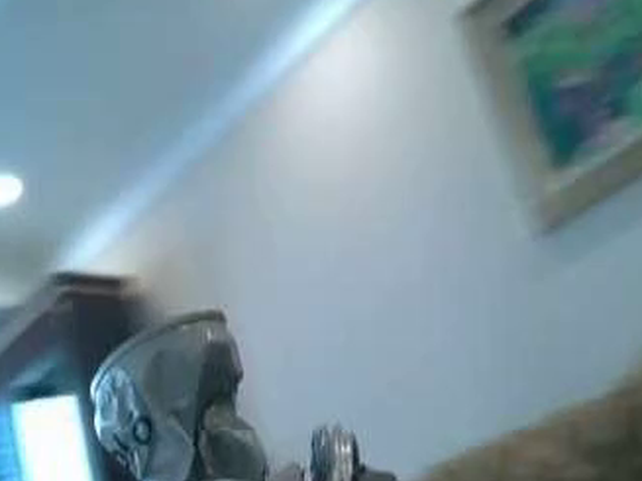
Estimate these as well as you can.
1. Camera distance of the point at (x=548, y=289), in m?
2.082 metres.
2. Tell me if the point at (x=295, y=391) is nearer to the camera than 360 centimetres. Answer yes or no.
Yes.
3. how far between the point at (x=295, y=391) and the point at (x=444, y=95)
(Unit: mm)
1025 millimetres.
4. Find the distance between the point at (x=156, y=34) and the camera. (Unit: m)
2.518 metres.
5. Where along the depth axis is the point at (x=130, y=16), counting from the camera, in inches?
94.5 inches.
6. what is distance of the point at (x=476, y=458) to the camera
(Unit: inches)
74.5 inches.
